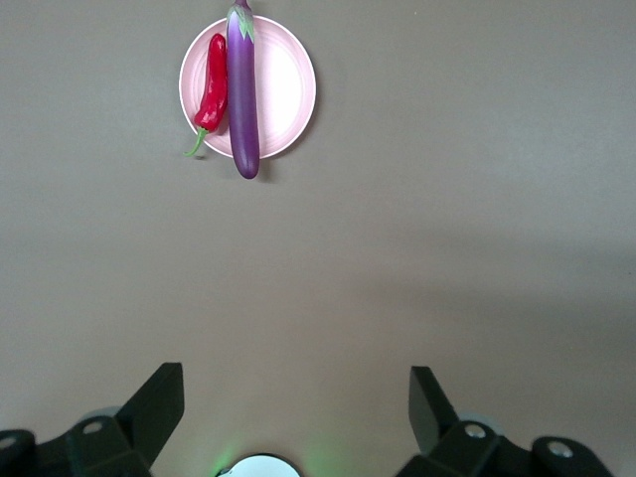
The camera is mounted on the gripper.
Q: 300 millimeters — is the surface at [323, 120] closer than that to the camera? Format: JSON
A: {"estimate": false}
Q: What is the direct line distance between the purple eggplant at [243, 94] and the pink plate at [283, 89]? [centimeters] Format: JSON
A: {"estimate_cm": 6.6}
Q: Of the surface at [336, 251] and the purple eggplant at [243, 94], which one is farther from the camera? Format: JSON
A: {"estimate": "surface at [336, 251]"}
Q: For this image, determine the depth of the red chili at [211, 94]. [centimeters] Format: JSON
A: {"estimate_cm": 53.9}
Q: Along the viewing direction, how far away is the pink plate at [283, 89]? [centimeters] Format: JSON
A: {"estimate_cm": 56.2}
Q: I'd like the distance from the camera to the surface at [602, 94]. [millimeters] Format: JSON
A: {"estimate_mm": 552}
